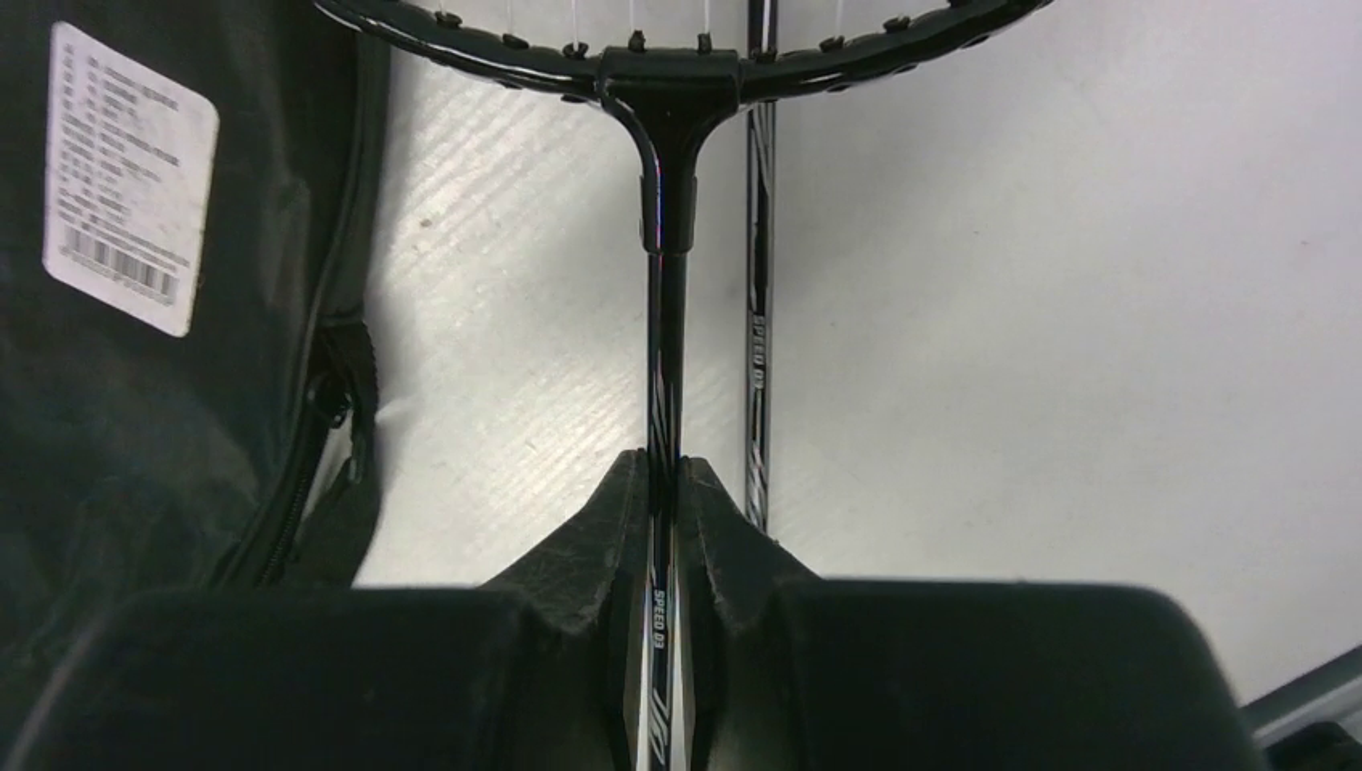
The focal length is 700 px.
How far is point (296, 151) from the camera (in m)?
0.15
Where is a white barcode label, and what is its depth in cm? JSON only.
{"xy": [129, 121], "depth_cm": 15.1}
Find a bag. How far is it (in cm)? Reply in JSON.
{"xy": [196, 111], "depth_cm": 15.1}
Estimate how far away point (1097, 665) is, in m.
0.03
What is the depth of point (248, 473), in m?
0.19
